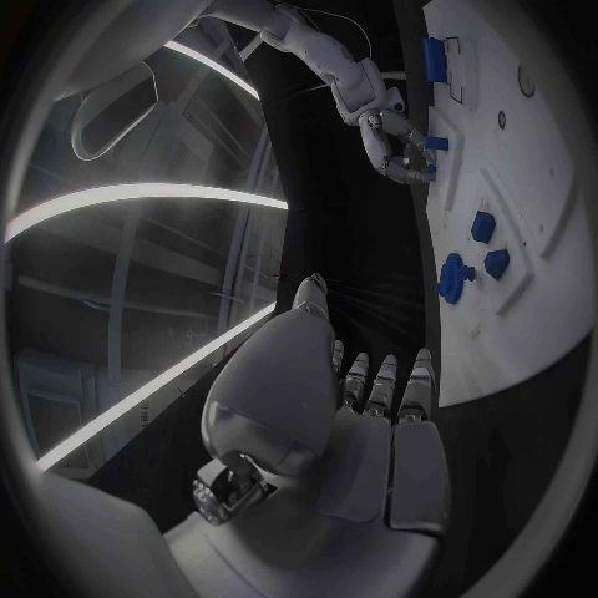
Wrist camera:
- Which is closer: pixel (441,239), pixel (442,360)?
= pixel (442,360)
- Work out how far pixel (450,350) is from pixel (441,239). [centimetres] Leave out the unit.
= 15
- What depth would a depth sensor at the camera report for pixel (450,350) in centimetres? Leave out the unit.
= 17
